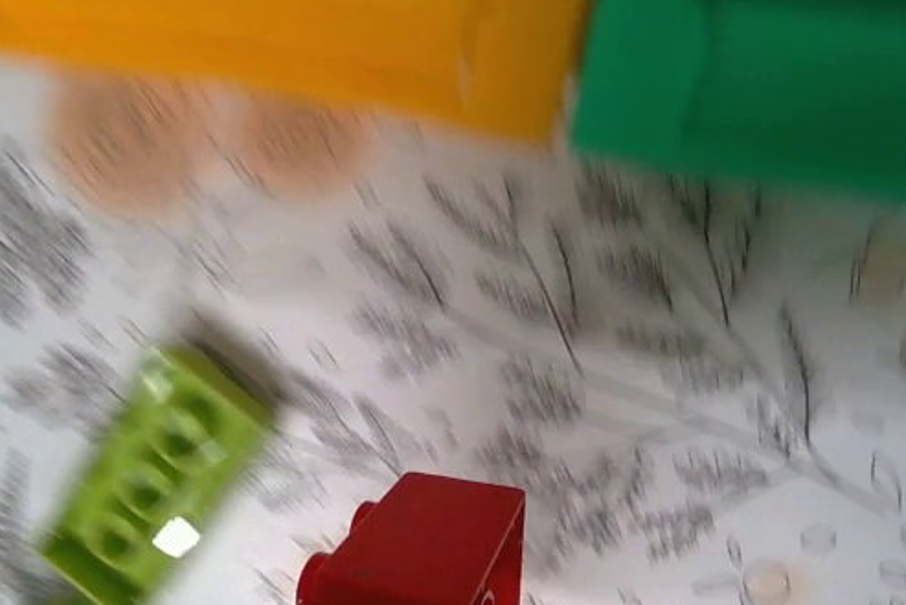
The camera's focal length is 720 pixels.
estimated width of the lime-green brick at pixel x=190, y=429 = 3.1 centimetres
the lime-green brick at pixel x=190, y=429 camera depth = 16.3 centimetres
